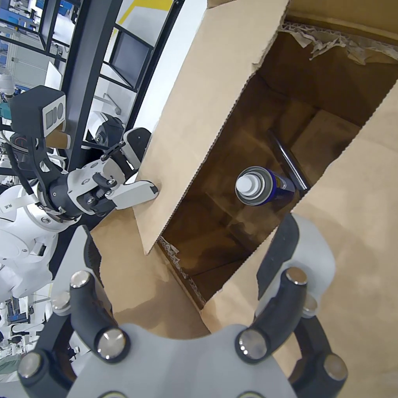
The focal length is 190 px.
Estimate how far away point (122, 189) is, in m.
0.198
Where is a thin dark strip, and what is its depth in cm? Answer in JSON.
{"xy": [287, 161], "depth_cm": 26.2}
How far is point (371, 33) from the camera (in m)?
0.089
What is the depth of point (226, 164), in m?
0.338
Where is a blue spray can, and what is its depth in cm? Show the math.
Location: (255, 186)
Endpoints: (265, 167), (265, 203)
Apparent span = 203 - 167 = 36 px
True span ≈ 3.6 cm
Depth = focal length * true span / apparent span = 190 * 3.6 / 36 = 19.0 cm
